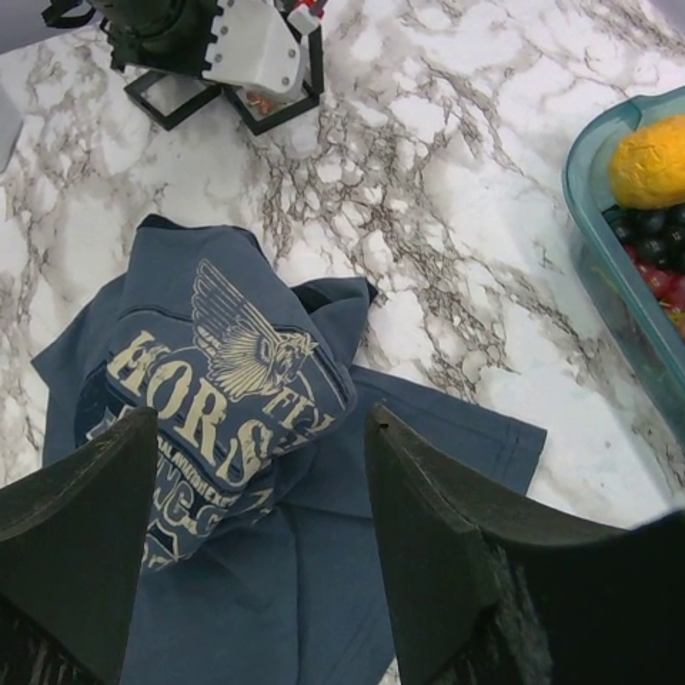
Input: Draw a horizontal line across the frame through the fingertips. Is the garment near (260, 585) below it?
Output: Yes.
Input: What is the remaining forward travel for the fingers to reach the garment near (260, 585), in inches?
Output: 1.1 in from the fingertips.
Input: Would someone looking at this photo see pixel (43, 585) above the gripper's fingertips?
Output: No.
